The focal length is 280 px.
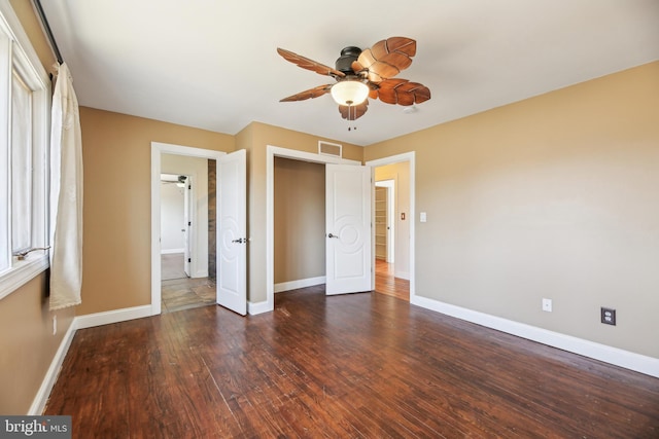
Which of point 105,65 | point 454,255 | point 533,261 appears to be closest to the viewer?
point 105,65

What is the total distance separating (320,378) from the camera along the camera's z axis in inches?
82.0

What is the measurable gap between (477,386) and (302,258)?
10.8 ft

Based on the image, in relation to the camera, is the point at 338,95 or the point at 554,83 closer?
the point at 338,95

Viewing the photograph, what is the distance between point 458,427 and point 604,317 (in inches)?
71.2

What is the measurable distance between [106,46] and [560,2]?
2.94 meters

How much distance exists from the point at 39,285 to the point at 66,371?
0.82m

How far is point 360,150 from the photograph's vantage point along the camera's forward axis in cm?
464

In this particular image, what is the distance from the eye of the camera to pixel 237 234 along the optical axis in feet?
11.6

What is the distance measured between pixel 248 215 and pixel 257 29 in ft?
7.27

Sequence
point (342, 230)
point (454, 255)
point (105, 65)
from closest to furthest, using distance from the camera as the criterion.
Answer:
point (105, 65) < point (454, 255) < point (342, 230)

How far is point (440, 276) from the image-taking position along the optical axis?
3.56 m

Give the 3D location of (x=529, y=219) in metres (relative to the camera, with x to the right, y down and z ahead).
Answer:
(2.02, 0.00, 2.78)

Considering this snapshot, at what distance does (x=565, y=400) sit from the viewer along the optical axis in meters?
1.85

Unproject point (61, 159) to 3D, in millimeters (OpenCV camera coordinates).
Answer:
(-1870, -416, 1919)

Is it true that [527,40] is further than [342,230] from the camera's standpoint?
No

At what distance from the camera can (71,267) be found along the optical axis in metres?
2.02

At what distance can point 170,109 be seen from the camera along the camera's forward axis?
3070mm

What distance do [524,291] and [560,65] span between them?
6.80ft

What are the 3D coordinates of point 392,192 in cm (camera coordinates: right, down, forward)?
(154, -65, 668)

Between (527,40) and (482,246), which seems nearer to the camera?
(527,40)

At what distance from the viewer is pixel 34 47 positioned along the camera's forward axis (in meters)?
1.65

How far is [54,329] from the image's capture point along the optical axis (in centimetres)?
214
